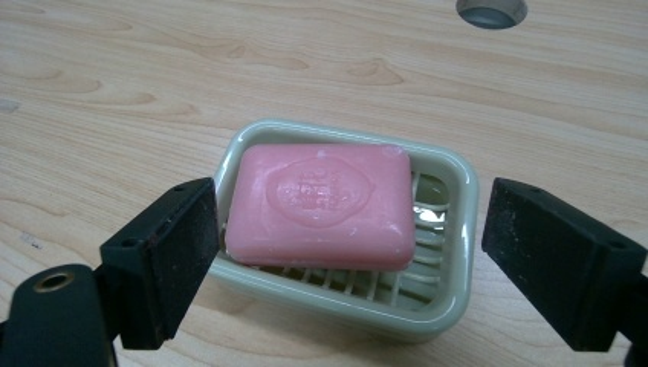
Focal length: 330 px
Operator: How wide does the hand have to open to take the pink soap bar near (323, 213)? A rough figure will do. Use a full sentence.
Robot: The true width of the pink soap bar near (323, 213) is 5 centimeters.
